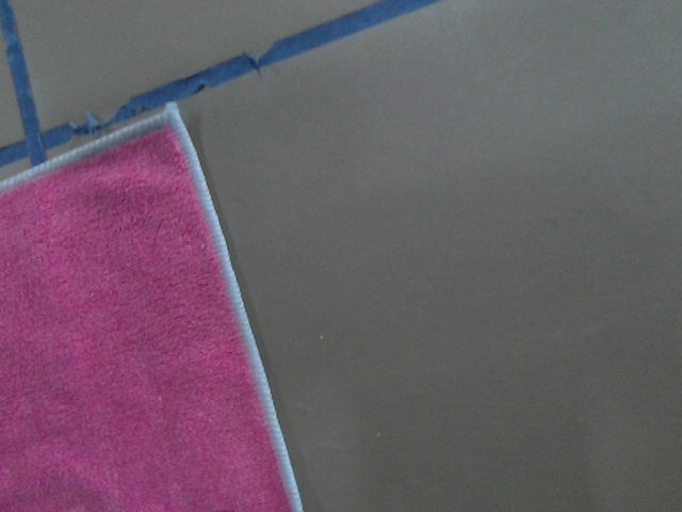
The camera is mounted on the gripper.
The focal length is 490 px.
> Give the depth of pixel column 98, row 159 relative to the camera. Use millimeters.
255 millimeters.
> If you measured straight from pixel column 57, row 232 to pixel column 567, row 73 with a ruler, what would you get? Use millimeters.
approx 259 millimeters
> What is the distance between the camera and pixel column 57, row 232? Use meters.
0.258 meters or so.
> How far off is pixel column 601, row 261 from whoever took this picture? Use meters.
0.207 meters or so.
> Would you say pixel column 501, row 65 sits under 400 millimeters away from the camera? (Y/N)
Y.
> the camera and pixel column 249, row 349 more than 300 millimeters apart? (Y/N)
N.
